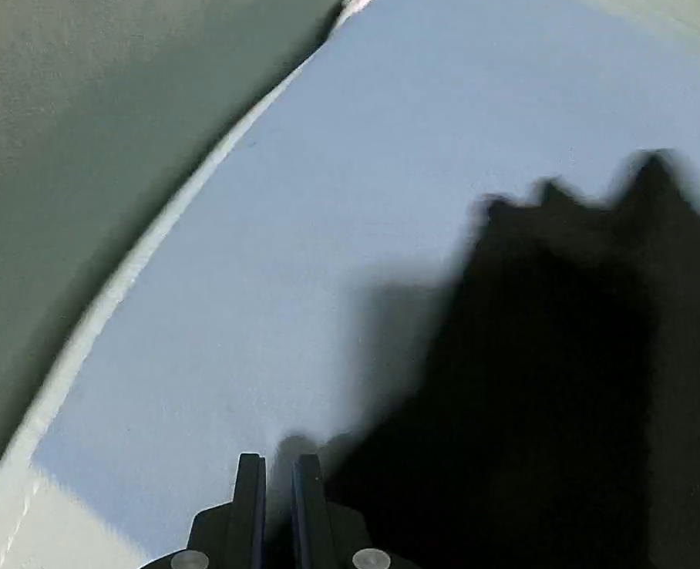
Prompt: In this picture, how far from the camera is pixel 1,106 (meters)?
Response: ~0.131 meters

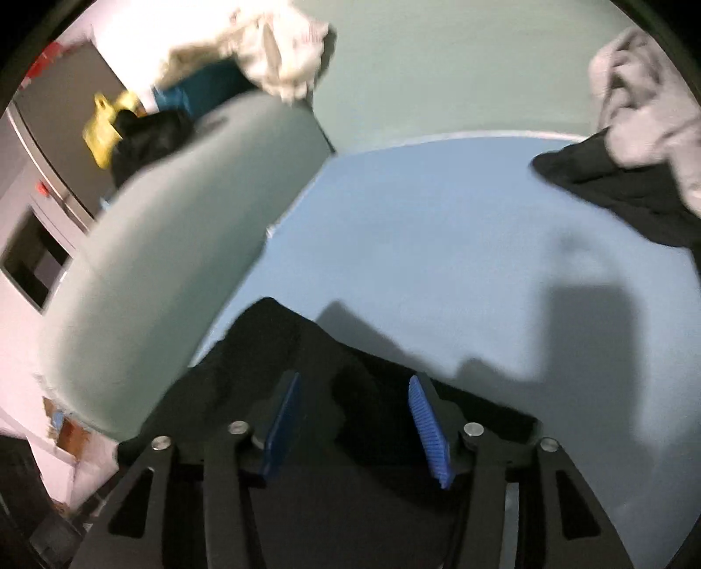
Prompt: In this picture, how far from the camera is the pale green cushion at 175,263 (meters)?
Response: ~0.283 meters

